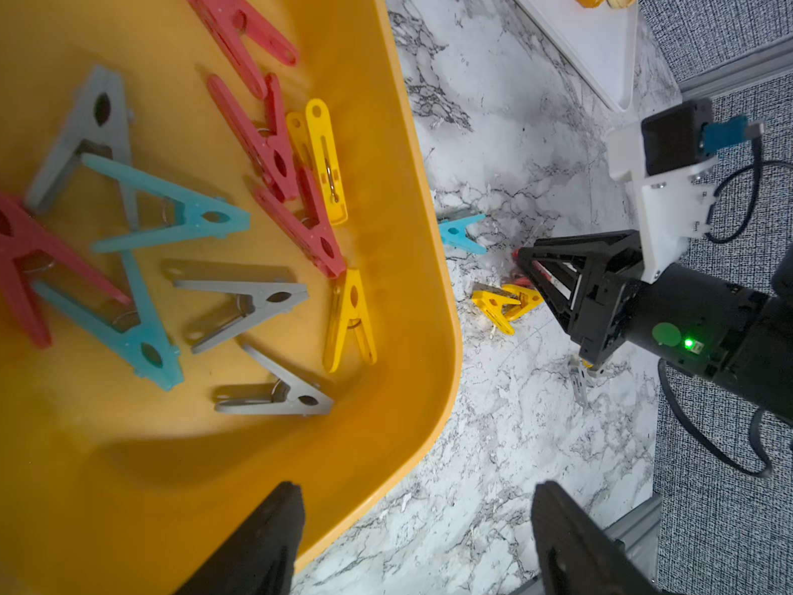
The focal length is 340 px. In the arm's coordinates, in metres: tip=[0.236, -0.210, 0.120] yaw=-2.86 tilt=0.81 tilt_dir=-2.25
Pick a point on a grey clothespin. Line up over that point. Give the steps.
Grey clothespin: pixel (272, 297)
Where the gripper would land: (284, 408)
Offset right in the picture: about -0.005 m
Offset up in the picture: about 0.051 m
Picture right, in the arm's axes = (cos(yaw), sin(yaw)) = (cos(-2.86), sin(-2.86)) = (-0.961, -0.278)
Picture up, in the arm's axes = (-sin(yaw), cos(yaw)) = (0.278, -0.961)
Move = offset right * picture right + offset up * picture up = -0.005 * (-0.961, -0.278) + 0.051 * (0.278, -0.961) = (0.019, -0.048) m
New position = tip + move = (0.236, -0.210) + (0.019, -0.048) = (0.255, -0.258) m
Length of the move = sqrt(0.019^2 + (-0.048)^2) = 0.052 m
Already lined up (within 0.02 m)? 0.052 >= 0.02, so no
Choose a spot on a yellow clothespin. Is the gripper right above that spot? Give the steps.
Yellow clothespin: pixel (349, 308)
Where the gripper would land: (284, 408)
Offset right in the picture: about 0.036 m
Offset up in the picture: about 0.046 m
Picture right, in the arm's axes = (cos(yaw), sin(yaw)) = (cos(-2.86), sin(-2.86)) = (-0.961, -0.278)
Picture up, in the arm's axes = (-sin(yaw), cos(yaw)) = (0.278, -0.961)
Move = offset right * picture right + offset up * picture up = 0.036 * (-0.961, -0.278) + 0.046 * (0.278, -0.961) = (-0.022, -0.054) m
New position = tip + move = (0.236, -0.210) + (-0.022, -0.054) = (0.214, -0.264) m
Length of the move = sqrt((-0.022)^2 + (-0.054)^2) = 0.058 m
Lined up (within 0.02 m)? 0.058 >= 0.02, so no
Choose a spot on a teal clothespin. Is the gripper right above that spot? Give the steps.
Teal clothespin: pixel (142, 345)
Where the gripper would land: (284, 408)
Offset right in the picture: about -0.055 m
Offset up in the picture: about 0.035 m
Picture right, in the arm's axes = (cos(yaw), sin(yaw)) = (cos(-2.86), sin(-2.86)) = (-0.961, -0.278)
Picture up, in the arm's axes = (-sin(yaw), cos(yaw)) = (0.278, -0.961)
Move = offset right * picture right + offset up * picture up = -0.055 * (-0.961, -0.278) + 0.035 * (0.278, -0.961) = (0.063, -0.018) m
New position = tip + move = (0.236, -0.210) + (0.063, -0.018) = (0.299, -0.228) m
Length of the move = sqrt(0.063^2 + (-0.018)^2) = 0.066 m
Lined up (within 0.02 m)? 0.066 >= 0.02, so no
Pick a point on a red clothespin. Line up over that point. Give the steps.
Red clothespin: pixel (249, 21)
Where the gripper would land: (284, 408)
Offset right in the picture: about -0.013 m
Offset up in the picture: about 0.167 m
Picture right, in the arm's axes = (cos(yaw), sin(yaw)) = (cos(-2.86), sin(-2.86)) = (-0.961, -0.278)
Picture up, in the arm's axes = (-sin(yaw), cos(yaw)) = (0.278, -0.961)
Move = offset right * picture right + offset up * picture up = -0.013 * (-0.961, -0.278) + 0.167 * (0.278, -0.961) = (0.059, -0.157) m
New position = tip + move = (0.236, -0.210) + (0.059, -0.157) = (0.295, -0.367) m
Length of the move = sqrt(0.059^2 + (-0.157)^2) = 0.168 m
Already lined up (within 0.02 m)? 0.168 >= 0.02, so no
